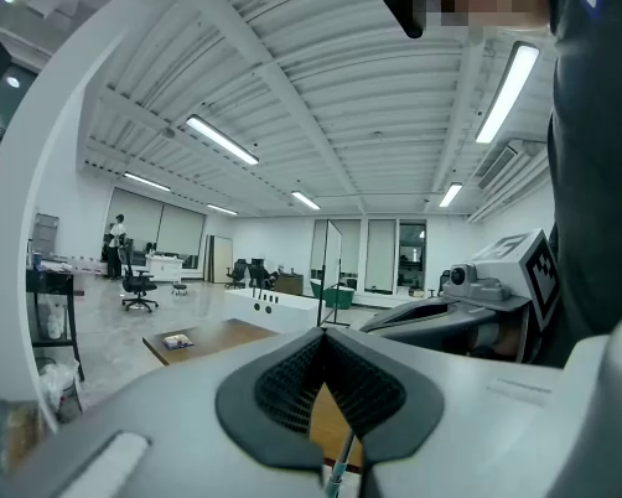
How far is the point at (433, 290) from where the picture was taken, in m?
3.959m
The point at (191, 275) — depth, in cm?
542.2cm
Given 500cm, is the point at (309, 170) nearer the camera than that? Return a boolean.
true
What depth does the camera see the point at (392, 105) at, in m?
1.585m
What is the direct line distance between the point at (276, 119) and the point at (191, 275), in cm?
538.5cm
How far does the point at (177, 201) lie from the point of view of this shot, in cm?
485.9cm
